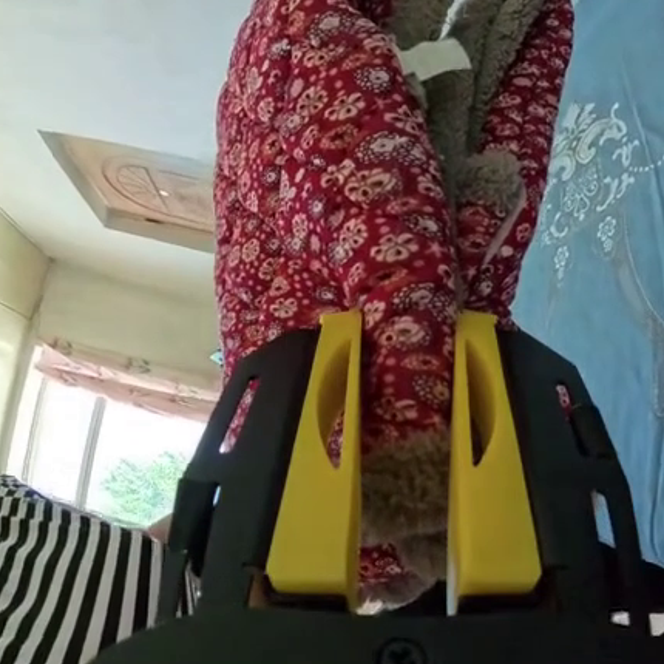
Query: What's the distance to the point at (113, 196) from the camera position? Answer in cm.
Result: 207.0 centimetres.
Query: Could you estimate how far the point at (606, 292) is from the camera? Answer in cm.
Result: 42.5 centimetres.
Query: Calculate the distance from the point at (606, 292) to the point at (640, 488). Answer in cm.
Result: 22.6 centimetres.
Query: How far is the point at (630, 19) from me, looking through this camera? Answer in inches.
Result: 16.3 inches.
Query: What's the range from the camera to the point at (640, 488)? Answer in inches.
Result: 11.9 inches.
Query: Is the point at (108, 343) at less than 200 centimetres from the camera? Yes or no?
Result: No.
